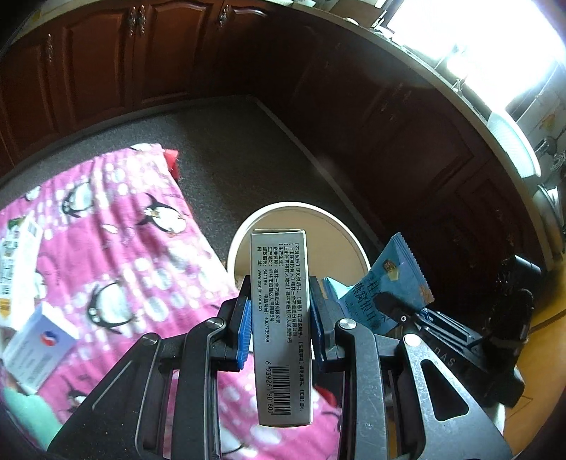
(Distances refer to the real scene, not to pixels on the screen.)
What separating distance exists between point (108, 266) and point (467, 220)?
1017 mm

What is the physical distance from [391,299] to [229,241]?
2.335 ft

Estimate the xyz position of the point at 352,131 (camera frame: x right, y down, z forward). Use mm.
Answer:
(335, -467, 895)

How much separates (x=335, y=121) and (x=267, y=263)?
3.409ft

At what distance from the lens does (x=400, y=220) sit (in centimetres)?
88.8

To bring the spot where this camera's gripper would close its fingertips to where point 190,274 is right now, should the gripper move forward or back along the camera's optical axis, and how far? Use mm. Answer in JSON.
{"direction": "forward", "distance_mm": 60}

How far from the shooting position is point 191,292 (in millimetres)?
183

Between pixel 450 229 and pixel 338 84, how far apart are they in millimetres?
808

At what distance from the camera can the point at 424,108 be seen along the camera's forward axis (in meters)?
0.588

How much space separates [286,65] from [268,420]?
4.475 ft

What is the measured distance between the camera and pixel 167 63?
72.6cm

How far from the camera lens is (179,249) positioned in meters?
0.197

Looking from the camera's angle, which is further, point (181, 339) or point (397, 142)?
point (397, 142)

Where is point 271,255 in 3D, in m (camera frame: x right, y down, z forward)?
(-0.004, 0.011, 0.105)

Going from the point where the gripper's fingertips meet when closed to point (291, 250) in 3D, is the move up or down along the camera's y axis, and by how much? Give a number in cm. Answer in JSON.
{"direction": "up", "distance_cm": 2.6}

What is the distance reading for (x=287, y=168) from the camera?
1108 mm

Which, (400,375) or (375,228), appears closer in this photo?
(400,375)

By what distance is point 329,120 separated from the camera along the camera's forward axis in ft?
3.159

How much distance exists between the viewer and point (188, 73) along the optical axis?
0.858 metres

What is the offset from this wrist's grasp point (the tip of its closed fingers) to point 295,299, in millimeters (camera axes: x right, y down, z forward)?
(7, -3, -32)

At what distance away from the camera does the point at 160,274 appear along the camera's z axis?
179 millimetres

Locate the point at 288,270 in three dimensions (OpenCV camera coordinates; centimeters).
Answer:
(0.4, 1.8, 10.2)

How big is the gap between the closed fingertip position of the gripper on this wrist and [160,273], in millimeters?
122

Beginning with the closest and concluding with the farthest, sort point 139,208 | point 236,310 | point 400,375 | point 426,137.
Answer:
point 400,375 < point 236,310 < point 139,208 < point 426,137

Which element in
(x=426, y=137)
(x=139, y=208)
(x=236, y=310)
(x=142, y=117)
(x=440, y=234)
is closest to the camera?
(x=236, y=310)

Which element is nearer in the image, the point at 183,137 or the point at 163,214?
the point at 163,214

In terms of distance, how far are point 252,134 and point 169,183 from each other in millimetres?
1046
